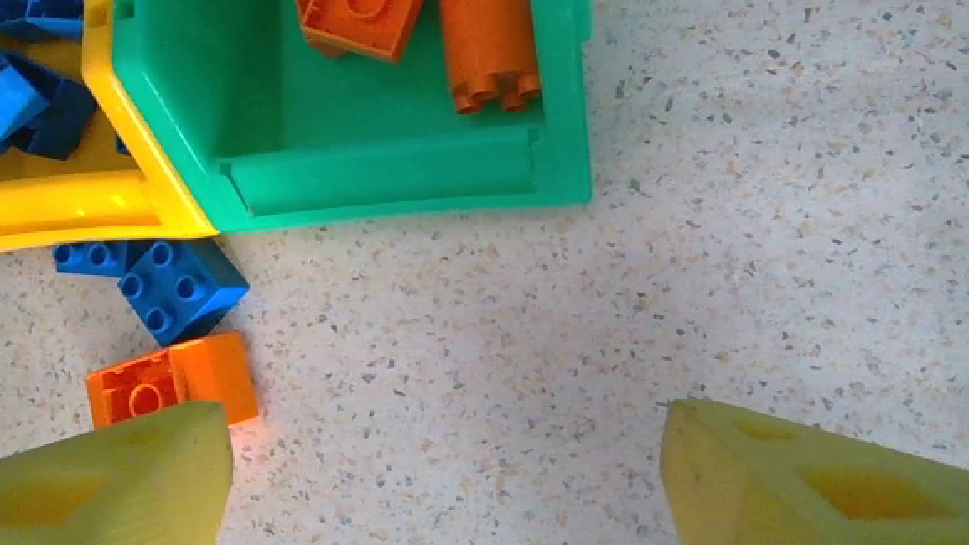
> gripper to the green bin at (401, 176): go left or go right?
left
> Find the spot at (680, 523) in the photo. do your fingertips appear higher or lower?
higher
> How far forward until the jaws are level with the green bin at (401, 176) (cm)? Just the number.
10.4
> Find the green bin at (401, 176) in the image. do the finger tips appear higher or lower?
lower
